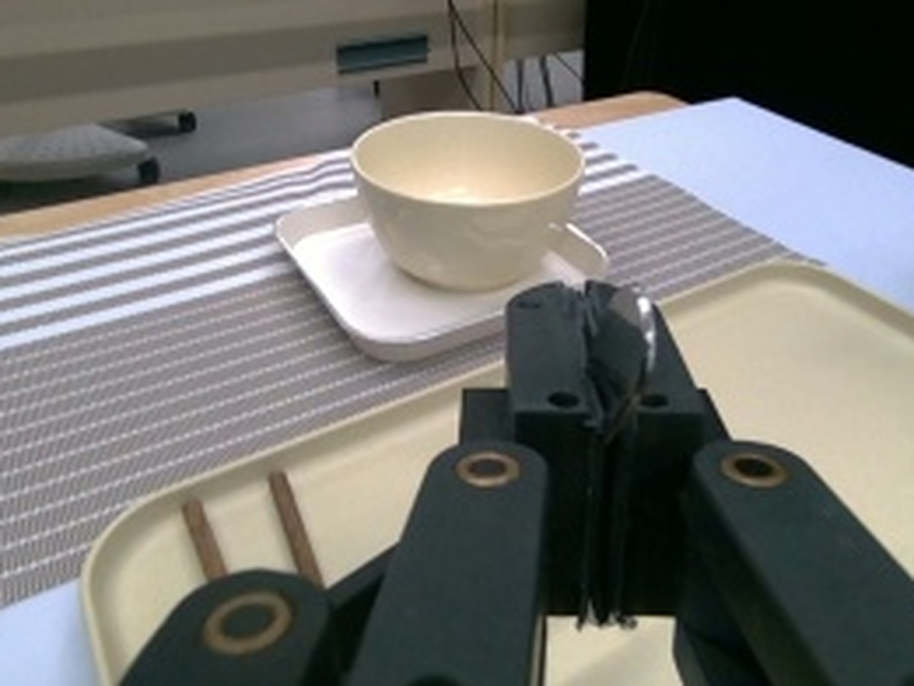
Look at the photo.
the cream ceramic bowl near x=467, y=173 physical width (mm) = 100
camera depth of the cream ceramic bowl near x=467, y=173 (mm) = 446
